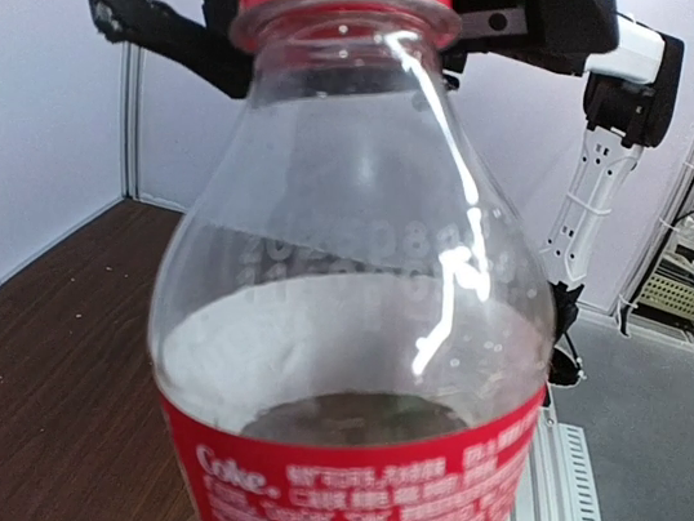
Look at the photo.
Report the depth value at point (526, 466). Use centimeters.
42.0 centimetres.
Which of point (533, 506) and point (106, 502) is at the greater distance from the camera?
Point (533, 506).
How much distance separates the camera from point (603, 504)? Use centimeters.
37.9 centimetres.
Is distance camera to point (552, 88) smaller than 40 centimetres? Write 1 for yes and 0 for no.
0
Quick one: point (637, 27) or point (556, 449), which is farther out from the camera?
Point (556, 449).
